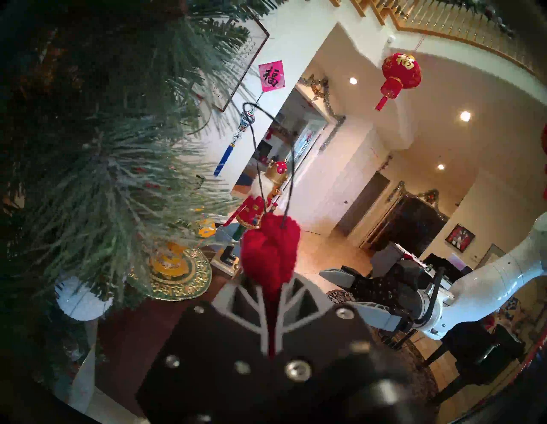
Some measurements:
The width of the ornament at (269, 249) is 0.029 meters.
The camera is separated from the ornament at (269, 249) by 0.099 meters.
